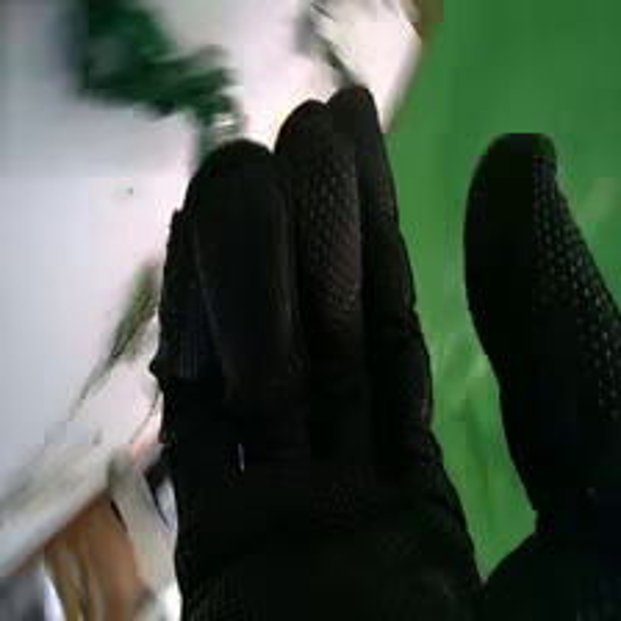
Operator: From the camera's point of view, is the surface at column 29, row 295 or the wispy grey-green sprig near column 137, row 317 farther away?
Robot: It's the wispy grey-green sprig near column 137, row 317.
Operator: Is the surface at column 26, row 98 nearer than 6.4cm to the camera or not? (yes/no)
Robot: no
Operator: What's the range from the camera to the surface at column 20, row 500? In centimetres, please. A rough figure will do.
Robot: The depth is 20cm.
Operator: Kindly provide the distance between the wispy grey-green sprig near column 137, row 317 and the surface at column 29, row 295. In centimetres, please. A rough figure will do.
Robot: Just about 7cm.
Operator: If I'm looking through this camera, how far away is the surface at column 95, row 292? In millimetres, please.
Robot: Its depth is about 166mm.
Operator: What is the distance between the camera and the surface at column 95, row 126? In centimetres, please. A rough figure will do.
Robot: Around 13cm.
